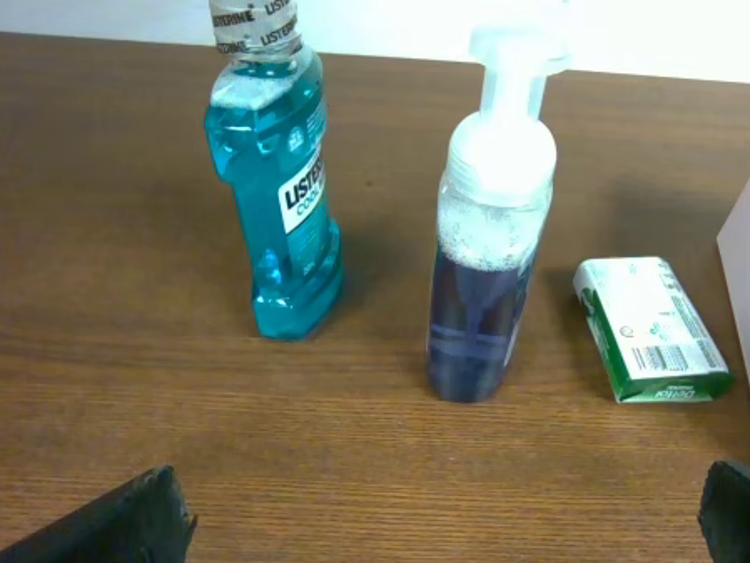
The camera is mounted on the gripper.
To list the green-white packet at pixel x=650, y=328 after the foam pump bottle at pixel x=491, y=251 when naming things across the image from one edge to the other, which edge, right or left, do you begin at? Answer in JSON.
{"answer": "left"}
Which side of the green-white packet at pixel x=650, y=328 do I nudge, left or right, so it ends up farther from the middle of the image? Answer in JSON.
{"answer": "left"}
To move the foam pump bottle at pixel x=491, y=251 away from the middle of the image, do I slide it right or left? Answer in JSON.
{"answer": "right"}
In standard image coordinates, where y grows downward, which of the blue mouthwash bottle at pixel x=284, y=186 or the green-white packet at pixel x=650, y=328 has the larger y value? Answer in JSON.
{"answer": "the green-white packet"}
